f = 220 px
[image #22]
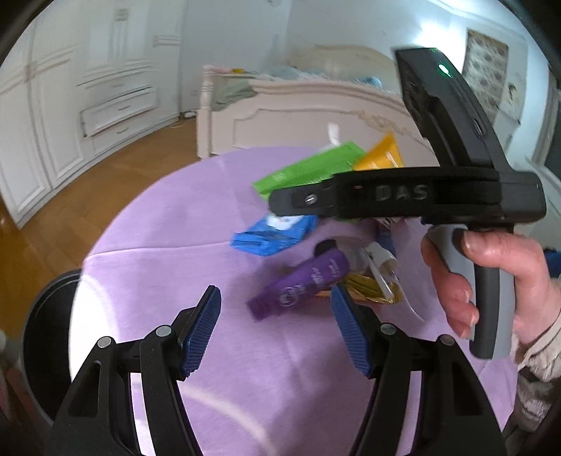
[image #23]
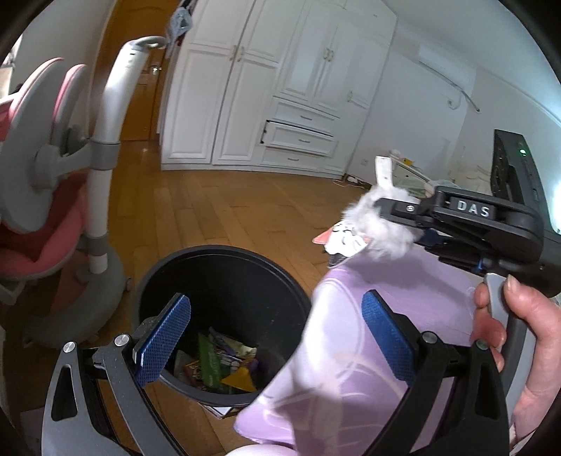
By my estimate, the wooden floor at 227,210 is 1347 mm from the camera.
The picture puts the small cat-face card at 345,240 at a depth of 193 mm.
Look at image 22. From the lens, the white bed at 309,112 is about 937 mm away.
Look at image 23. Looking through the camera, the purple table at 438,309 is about 254 mm away.
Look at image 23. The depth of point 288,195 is 1820 mm.
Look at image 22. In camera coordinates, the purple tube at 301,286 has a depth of 146 mm.
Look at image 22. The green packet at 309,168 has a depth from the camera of 256 mm.
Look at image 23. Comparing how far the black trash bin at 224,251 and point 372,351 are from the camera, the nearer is point 372,351.
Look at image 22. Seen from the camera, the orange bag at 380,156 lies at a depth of 200 mm.
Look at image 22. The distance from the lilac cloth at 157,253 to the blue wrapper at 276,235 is 107 mm.
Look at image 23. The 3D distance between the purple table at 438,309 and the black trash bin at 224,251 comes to 389 mm.
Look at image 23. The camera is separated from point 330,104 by 1968 mm.
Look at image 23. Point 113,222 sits 950 mm from the camera.
